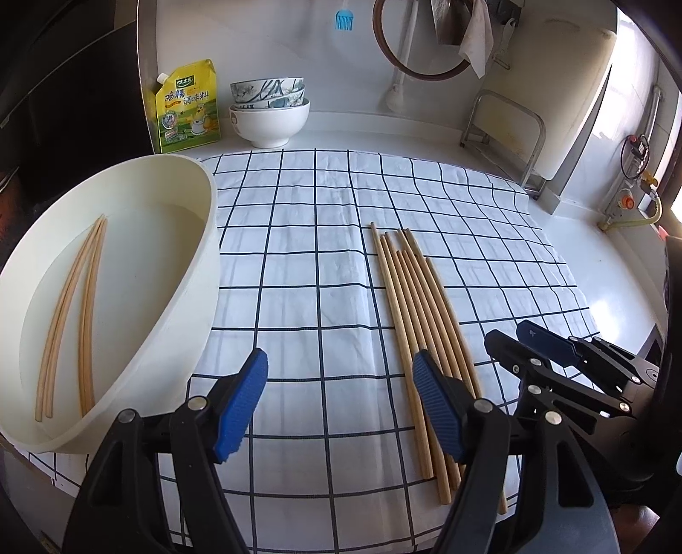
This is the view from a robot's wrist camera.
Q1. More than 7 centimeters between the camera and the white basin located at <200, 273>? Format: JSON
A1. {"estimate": true}

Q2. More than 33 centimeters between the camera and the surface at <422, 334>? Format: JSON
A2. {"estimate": false}

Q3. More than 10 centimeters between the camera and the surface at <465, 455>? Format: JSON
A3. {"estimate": false}

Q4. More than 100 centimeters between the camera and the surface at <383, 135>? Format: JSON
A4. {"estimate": false}

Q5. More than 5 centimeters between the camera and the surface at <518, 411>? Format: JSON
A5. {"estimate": true}

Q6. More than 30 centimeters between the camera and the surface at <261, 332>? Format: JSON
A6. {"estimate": false}

